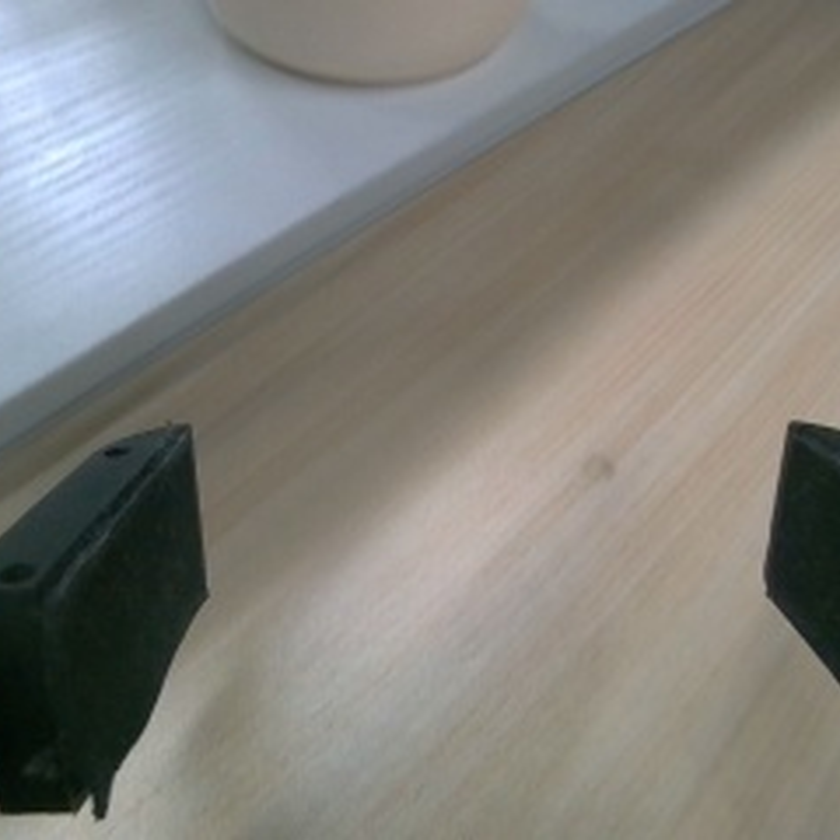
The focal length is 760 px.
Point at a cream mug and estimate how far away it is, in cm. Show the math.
Location: (369, 43)
Endpoints: (243, 42), (498, 42)
Span in pixels = 498 − 243 = 255 px
Actual span ≈ 6.6 cm
Distance from the camera = focal length × actual span / span in pixels = 760 × 6.6 / 255 = 19.7 cm
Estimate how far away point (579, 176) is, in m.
0.193
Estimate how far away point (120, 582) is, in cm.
7.6
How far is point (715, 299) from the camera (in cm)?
17.1
